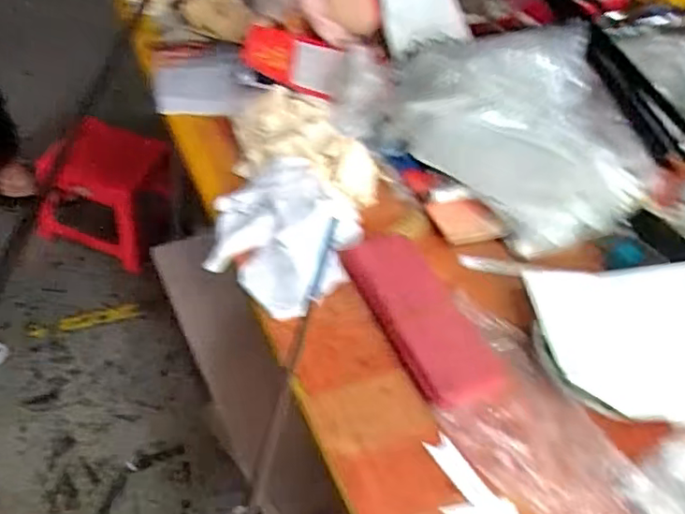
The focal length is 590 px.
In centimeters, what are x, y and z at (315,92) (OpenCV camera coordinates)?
(-4.7, -27.8, 98.9)

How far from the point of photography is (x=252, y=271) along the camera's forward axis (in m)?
0.797

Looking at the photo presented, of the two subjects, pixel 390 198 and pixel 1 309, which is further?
pixel 1 309

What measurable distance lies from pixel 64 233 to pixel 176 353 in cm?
47.4

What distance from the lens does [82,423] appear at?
128.1cm

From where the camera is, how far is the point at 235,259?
2.632ft

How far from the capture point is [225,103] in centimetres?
95.7

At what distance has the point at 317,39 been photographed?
3.598 ft

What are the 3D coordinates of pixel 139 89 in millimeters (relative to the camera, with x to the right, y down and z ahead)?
(-540, -446, 1511)

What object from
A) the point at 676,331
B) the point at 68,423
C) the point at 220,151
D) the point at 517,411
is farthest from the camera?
the point at 68,423

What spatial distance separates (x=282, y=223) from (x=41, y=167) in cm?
89.7

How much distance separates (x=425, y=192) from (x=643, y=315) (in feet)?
1.080

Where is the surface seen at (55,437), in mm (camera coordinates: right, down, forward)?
(-633, 398, 1251)

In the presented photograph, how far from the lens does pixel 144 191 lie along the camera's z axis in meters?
1.468

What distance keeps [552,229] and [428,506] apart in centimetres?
44.7

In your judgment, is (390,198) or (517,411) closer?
(517,411)

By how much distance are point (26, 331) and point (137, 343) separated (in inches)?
10.37

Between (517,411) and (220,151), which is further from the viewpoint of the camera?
(220,151)

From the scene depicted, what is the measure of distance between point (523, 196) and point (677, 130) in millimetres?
299

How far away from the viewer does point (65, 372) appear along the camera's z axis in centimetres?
134.3

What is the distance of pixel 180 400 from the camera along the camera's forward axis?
134.7 centimetres

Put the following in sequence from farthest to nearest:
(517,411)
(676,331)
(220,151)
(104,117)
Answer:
1. (104,117)
2. (220,151)
3. (676,331)
4. (517,411)

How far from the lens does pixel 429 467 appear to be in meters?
0.672
